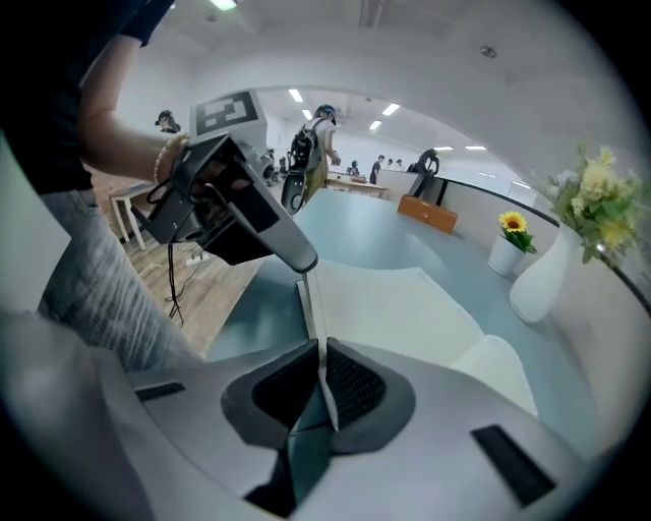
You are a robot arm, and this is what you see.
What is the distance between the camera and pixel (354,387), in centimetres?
roughly 6.9 centimetres
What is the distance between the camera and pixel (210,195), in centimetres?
roughly 10.6 centimetres
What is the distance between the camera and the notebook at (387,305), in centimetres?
roughly 16.1 centimetres
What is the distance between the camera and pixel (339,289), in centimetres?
roughly 17.2 centimetres
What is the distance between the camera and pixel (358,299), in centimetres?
roughly 16.3 centimetres
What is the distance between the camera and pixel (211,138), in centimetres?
roughly 8.0 centimetres
